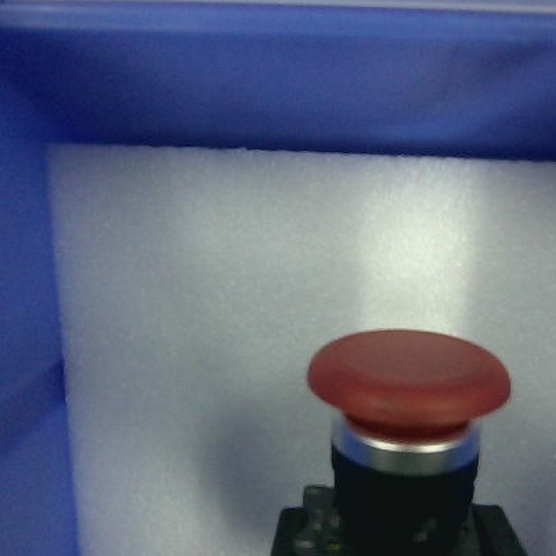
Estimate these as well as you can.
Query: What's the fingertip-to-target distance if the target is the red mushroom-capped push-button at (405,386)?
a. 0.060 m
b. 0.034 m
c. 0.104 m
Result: a. 0.060 m
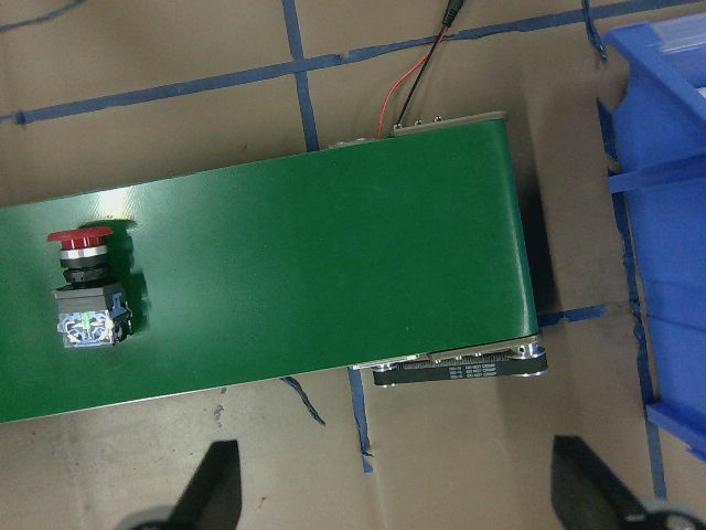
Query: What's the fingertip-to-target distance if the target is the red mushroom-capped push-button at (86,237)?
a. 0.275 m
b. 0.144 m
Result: a. 0.275 m
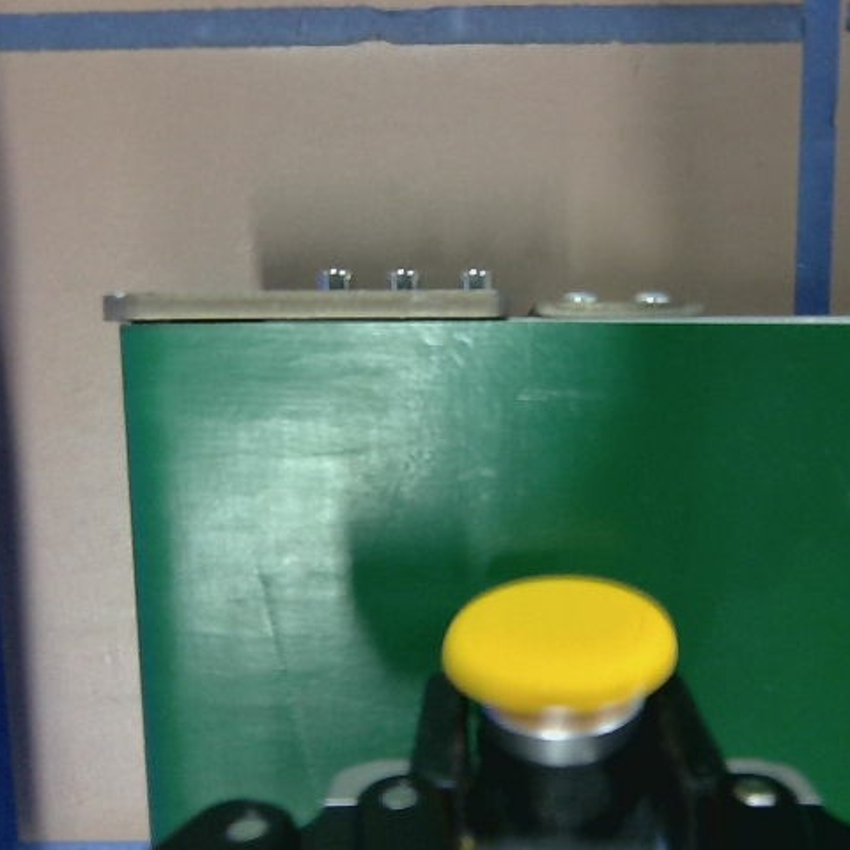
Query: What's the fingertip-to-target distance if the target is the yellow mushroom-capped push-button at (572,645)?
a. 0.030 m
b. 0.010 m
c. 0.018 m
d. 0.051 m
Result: a. 0.030 m
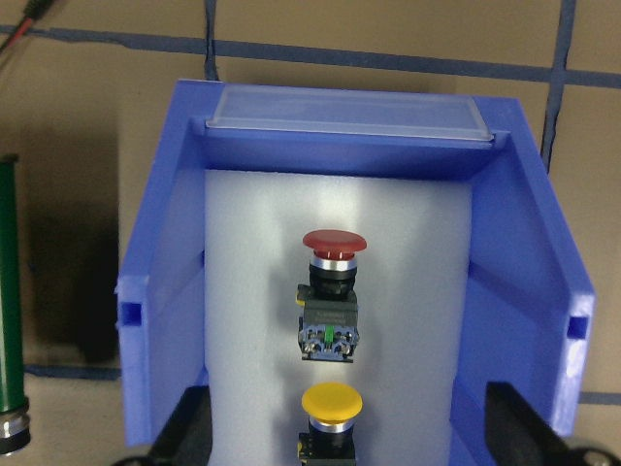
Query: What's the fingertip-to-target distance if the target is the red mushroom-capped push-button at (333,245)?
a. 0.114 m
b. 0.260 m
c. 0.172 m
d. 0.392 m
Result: a. 0.114 m
